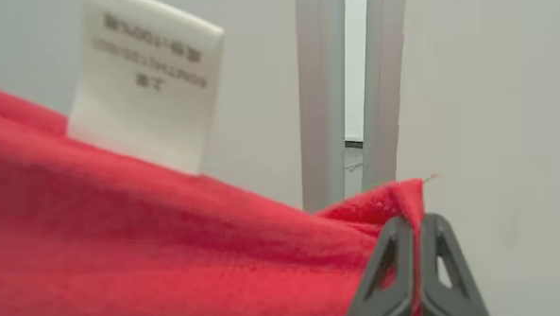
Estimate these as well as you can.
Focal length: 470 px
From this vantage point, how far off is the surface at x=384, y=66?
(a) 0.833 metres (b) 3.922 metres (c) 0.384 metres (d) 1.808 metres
c
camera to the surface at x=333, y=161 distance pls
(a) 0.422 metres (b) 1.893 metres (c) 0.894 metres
a
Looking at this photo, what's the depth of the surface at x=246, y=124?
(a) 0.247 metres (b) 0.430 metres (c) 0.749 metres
b
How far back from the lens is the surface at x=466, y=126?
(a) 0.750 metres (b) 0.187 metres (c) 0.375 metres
c
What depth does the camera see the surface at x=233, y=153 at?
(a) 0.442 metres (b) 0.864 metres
a
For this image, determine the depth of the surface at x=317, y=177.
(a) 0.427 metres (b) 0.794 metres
a
